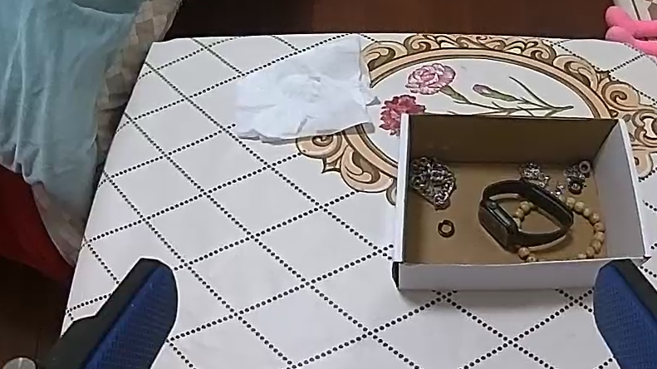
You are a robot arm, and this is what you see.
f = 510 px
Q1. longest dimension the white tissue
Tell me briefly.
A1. Somewhere around 13.2 cm.

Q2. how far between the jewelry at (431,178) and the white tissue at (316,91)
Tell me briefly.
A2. About 14.0 cm, straight-line.

